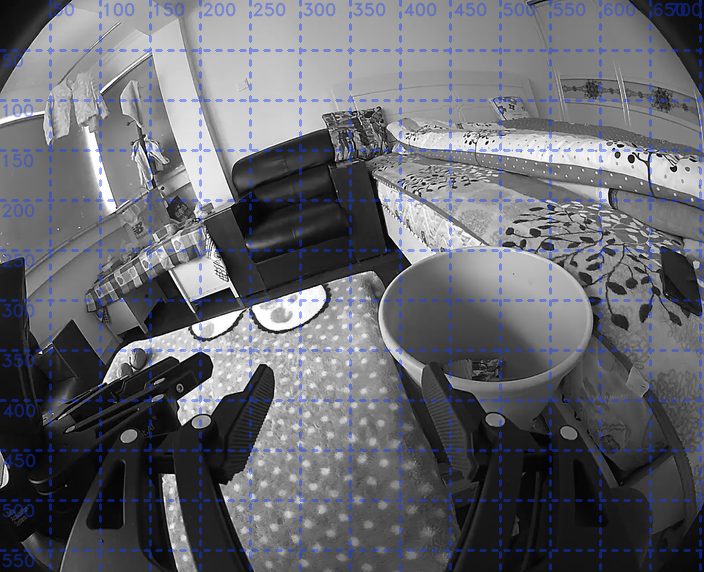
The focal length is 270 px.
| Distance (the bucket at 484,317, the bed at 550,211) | 0.26 m |
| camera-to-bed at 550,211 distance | 0.38 m |
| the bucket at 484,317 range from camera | 0.35 m |
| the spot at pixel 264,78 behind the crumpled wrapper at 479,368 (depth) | 1.03 m |
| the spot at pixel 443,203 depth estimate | 0.61 m |
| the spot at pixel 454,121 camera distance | 1.58 m |
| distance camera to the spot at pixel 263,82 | 1.42 m |
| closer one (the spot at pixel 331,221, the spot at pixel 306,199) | the spot at pixel 331,221 |
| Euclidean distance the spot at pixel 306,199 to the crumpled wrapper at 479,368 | 1.52 m |
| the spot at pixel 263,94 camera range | 1.47 m |
